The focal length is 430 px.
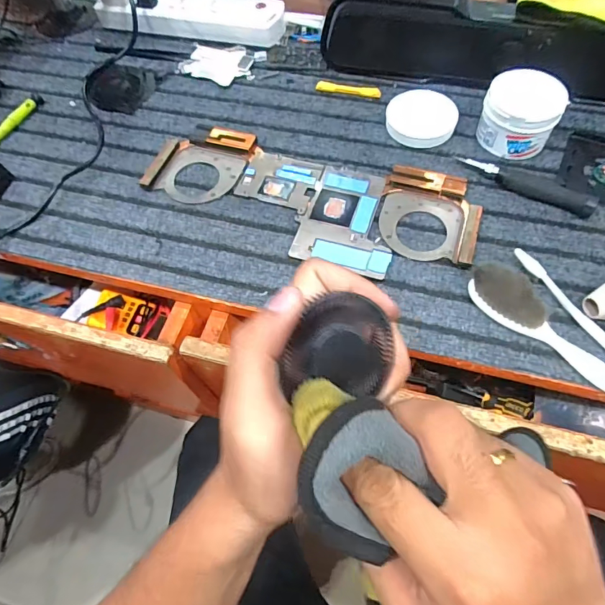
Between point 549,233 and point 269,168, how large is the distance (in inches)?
11.58

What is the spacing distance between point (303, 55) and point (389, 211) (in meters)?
0.28

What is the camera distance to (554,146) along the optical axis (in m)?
0.47

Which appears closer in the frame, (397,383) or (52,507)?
(397,383)

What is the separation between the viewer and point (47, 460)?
106.4cm

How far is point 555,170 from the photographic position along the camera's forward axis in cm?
45.2

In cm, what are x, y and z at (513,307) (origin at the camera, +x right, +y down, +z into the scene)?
(17.7, 0.4, 35.7)

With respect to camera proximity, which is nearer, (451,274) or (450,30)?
(451,274)

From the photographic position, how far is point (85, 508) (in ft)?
3.51

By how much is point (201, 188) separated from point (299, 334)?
338 millimetres

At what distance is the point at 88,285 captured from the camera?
0.57m

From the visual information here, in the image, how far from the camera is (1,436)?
654 mm

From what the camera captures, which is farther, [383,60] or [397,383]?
[383,60]

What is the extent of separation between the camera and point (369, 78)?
0.55 m

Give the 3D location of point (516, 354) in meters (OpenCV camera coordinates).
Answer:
(0.182, 0.044, 0.361)

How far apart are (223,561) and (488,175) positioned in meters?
0.42

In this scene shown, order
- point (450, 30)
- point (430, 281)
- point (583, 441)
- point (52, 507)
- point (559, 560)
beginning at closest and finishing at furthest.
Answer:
1. point (559, 560)
2. point (583, 441)
3. point (430, 281)
4. point (450, 30)
5. point (52, 507)

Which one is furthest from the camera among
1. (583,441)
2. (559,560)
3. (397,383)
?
(583,441)

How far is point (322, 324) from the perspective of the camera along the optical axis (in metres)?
0.19

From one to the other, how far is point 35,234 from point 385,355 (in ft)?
1.36

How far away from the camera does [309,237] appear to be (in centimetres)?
42.6

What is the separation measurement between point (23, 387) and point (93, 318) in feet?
0.88

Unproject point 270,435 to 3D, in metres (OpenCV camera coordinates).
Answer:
(-0.013, 0.054, 0.175)
